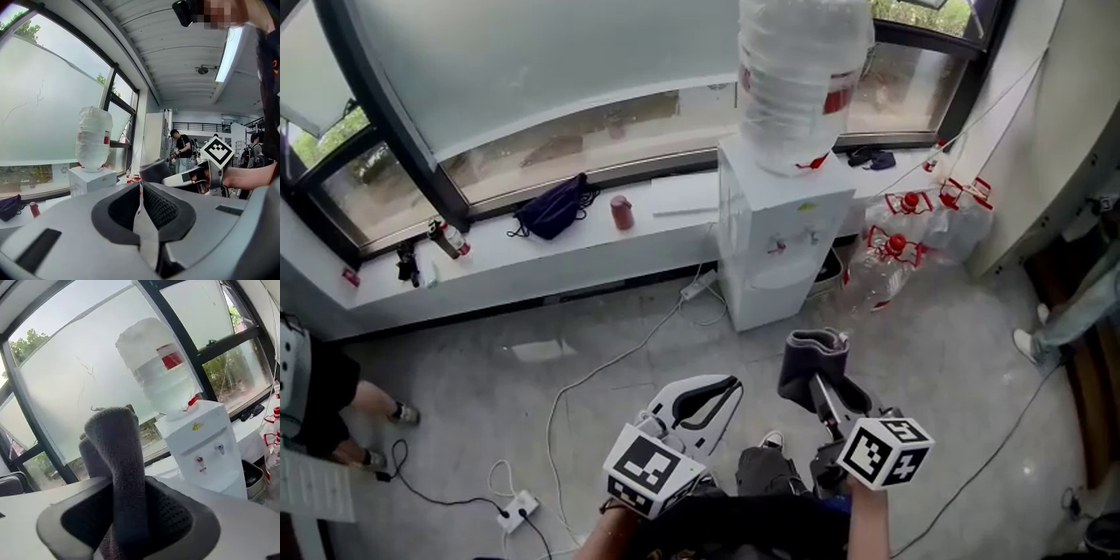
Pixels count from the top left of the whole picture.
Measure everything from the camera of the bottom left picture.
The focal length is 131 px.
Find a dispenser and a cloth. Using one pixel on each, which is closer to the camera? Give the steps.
Dispenser: pixel (202, 446), depth ≈ 54.9 cm
Cloth: pixel (121, 481), depth ≈ 9.0 cm
Comparison: 9.0 < 54.9
Closer: cloth
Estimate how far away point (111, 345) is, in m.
1.150
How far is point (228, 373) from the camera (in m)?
1.160
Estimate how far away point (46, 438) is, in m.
1.353
